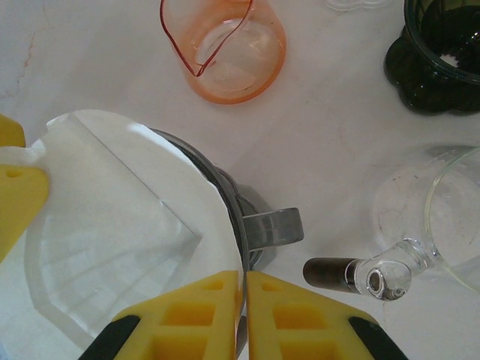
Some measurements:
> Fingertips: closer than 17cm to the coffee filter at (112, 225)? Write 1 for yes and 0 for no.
1
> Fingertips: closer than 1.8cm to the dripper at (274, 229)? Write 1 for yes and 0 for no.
0
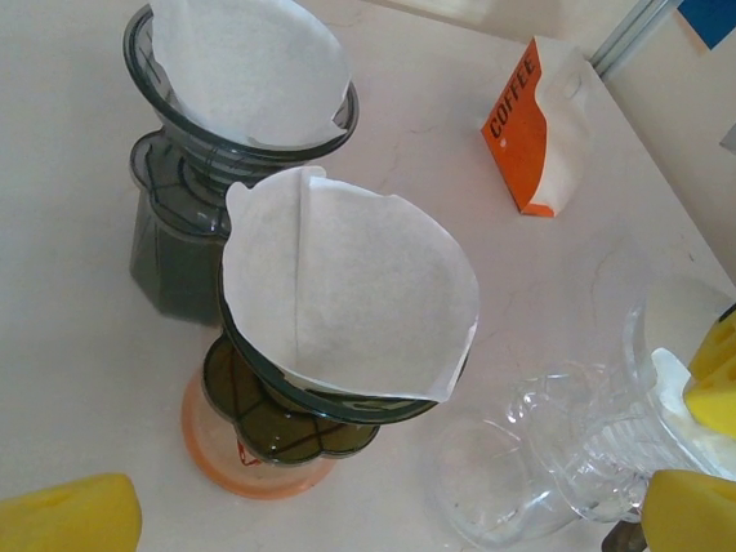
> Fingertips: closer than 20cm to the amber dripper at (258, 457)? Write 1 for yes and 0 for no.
1
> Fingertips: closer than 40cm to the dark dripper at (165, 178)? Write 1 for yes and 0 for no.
1
